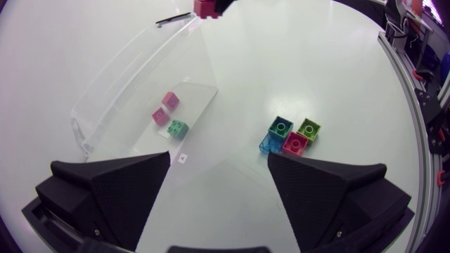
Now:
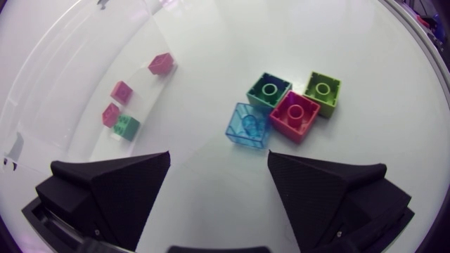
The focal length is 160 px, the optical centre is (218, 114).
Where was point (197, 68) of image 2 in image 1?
[234, 96]
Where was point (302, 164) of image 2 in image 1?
on the gripper
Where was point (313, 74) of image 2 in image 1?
[306, 119]
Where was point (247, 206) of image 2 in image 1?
[259, 187]
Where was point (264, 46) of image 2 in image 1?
[282, 89]
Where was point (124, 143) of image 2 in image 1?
[173, 141]
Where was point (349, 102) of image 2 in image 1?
[326, 138]
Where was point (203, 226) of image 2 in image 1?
[232, 197]
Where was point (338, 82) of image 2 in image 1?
[319, 126]
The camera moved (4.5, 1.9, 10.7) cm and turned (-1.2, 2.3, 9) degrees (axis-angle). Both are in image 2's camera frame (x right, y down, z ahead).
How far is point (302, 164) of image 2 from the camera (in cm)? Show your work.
Match in image 1: it moves with the camera, so can't triangulate
Depth ≈ 6.6 cm
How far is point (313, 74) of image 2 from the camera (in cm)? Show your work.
Match in image 1: (306, 119)
Lens distortion: too large to triangulate
Depth ≈ 12.7 cm
